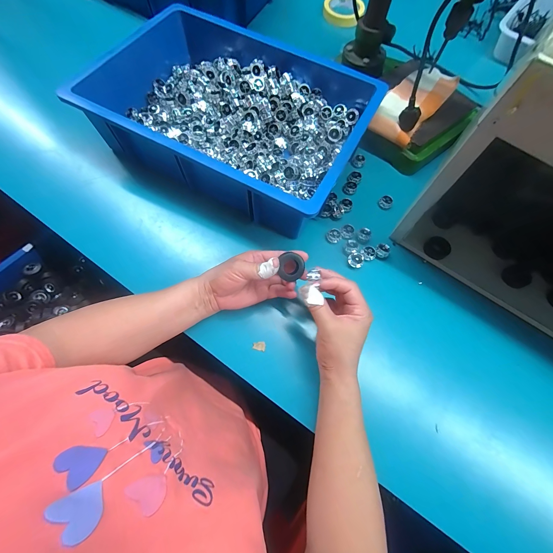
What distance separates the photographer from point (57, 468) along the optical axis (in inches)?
6.87

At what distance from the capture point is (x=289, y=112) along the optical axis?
1.653 feet

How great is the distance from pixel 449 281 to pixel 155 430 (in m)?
0.472

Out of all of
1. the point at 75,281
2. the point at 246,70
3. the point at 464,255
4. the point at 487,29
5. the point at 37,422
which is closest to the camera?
the point at 37,422

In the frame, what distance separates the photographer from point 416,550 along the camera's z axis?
0.547m

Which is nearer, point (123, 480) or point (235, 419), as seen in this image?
point (123, 480)

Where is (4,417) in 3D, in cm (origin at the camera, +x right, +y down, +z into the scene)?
(-18.8, 9.8, 18.4)

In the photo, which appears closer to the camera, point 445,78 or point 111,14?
point 445,78

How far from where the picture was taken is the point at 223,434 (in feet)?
1.130

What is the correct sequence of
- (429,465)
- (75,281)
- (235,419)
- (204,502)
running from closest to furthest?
(204,502) < (429,465) < (235,419) < (75,281)

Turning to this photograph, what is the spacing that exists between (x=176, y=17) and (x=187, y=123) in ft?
0.698

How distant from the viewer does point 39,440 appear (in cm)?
18.2

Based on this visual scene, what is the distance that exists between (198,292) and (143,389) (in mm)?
130

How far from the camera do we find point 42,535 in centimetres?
14.8

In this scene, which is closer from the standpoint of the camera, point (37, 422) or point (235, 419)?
point (37, 422)

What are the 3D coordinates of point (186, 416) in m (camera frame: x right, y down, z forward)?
(-0.107, 0.167, 0.318)

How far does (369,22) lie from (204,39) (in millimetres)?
328

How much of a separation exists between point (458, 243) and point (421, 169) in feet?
0.573

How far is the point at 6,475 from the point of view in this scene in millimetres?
158

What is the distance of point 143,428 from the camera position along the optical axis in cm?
23.9

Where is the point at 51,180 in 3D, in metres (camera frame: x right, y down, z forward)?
(-1.112, -0.475, 1.310)

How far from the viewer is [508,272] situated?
45.3 centimetres

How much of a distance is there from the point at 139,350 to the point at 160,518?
0.202 metres
